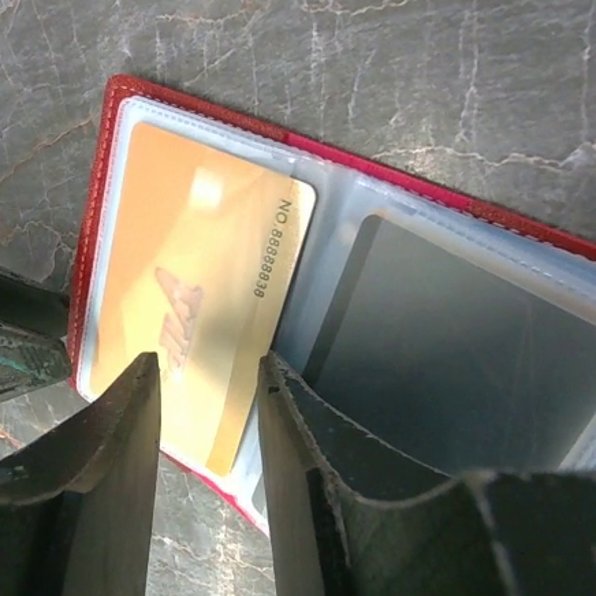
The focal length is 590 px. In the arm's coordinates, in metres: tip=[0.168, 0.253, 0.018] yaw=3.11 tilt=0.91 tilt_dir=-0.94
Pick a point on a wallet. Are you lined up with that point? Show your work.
Wallet: at (514, 350)
Where the gripper would land, going straight down: (221, 358)
Offset right in the image ≈ 0.069 m
Offset up in the image ≈ 0.015 m
Image right, in the arm's axes = (cos(yaw), sin(yaw)) = (cos(3.11), sin(3.11)) = (-1.000, 0.032)
Image up, in the arm's axes = (-sin(yaw), cos(yaw)) = (-0.032, -1.000)
Move = offset right * image right + offset up * image up = 0.069 * (-1.000, 0.032) + 0.015 * (-0.032, -1.000) = (-0.069, -0.013) m
New position = tip + move = (0.168, 0.253) + (-0.069, -0.013) = (0.099, 0.240) m
Length of the move = sqrt((-0.069)^2 + (-0.013)^2) = 0.070 m
Lined up (within 0.02 m)? 0.070 >= 0.02, so no
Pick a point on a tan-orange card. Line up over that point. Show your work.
Tan-orange card: at (212, 220)
Where the gripper would land, going straight down: (221, 358)
Offset right in the image ≈ -0.002 m
Offset up in the image ≈ 0.035 m
Image right, in the arm's axes = (cos(yaw), sin(yaw)) = (cos(3.11), sin(3.11)) = (-1.000, 0.032)
Image up, in the arm's axes = (-sin(yaw), cos(yaw)) = (-0.032, -1.000)
Move = offset right * image right + offset up * image up = -0.002 * (-1.000, 0.032) + 0.035 * (-0.032, -1.000) = (0.001, -0.035) m
New position = tip + move = (0.168, 0.253) + (0.001, -0.035) = (0.169, 0.218) m
Length of the move = sqrt(0.001^2 + (-0.035)^2) = 0.035 m
Lined up to begin with (within 0.02 m)? 0.035 >= 0.02, so no
